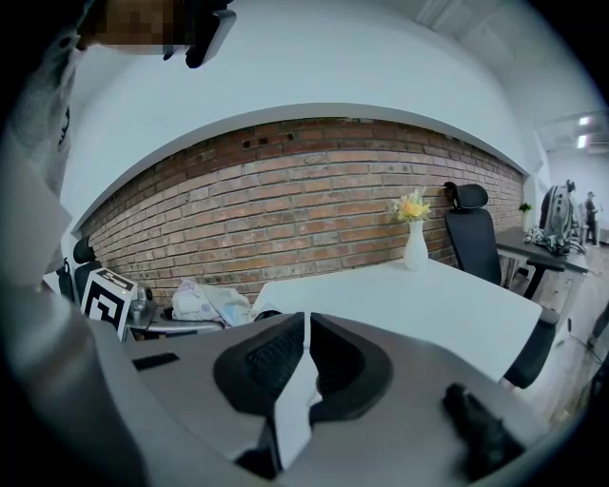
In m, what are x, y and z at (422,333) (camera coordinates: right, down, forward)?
(0.258, 0.201, 0.238)

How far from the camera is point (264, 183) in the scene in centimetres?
57.4

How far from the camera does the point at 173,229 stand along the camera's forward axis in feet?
1.92

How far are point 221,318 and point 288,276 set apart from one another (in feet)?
1.59

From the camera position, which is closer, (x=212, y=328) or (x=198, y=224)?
(x=212, y=328)

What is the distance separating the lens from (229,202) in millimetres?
580

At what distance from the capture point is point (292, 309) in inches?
16.69

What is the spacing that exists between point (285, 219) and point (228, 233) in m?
0.27

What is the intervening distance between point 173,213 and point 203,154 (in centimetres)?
33.1

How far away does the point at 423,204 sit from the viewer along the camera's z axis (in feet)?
2.04

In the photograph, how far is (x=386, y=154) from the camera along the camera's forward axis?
57.1 centimetres

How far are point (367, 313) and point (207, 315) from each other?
370mm

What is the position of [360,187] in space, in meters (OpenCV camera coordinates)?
(0.239, -0.248, 0.594)

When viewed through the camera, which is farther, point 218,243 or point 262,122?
point 218,243

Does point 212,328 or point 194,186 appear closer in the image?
point 212,328

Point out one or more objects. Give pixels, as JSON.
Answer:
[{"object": "black office chair", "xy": [471, 238]}, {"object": "umbrella", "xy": [206, 302]}]

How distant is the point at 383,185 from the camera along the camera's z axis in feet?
1.95

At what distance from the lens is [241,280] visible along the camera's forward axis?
2.108ft
